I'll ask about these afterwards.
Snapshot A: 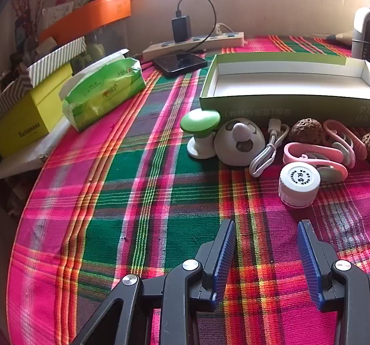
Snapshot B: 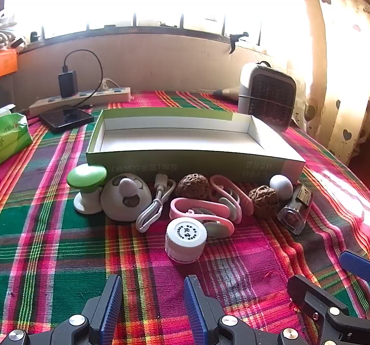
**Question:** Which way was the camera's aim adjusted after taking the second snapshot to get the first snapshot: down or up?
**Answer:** down

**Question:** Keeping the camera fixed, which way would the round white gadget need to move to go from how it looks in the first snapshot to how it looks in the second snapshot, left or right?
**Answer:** left

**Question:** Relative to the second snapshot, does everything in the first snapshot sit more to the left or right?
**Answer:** right

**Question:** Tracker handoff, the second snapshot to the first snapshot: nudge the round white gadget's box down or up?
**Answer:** up

